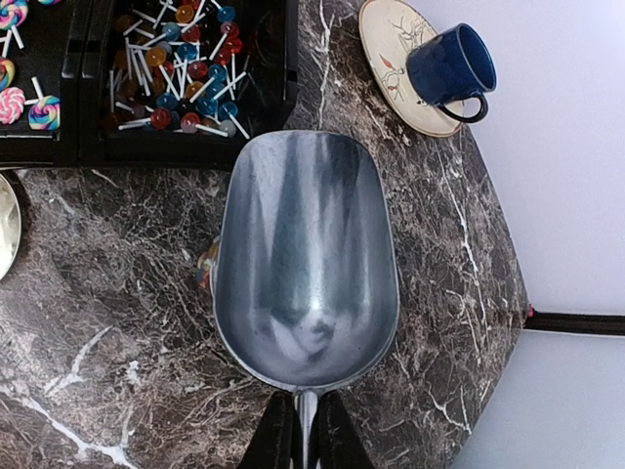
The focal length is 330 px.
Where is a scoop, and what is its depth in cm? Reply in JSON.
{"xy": [307, 295], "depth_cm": 11.7}
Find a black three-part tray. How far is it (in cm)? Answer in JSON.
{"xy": [70, 38], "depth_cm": 11.5}
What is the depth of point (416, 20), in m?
0.385
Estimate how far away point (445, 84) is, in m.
0.337
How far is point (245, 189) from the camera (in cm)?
12.6
